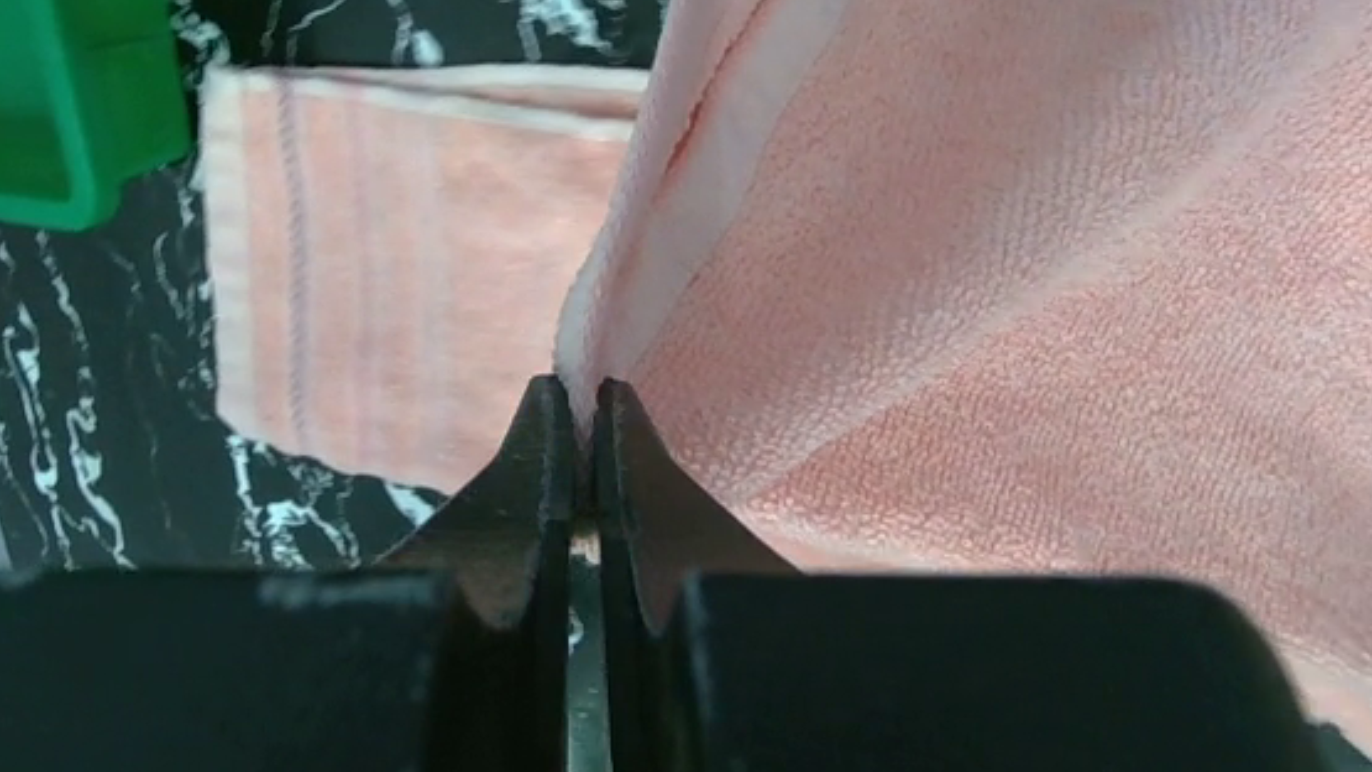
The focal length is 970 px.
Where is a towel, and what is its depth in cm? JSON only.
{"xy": [404, 218], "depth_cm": 35.2}
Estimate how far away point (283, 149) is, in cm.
36.0
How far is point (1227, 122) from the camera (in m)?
0.211
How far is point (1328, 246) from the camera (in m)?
0.216
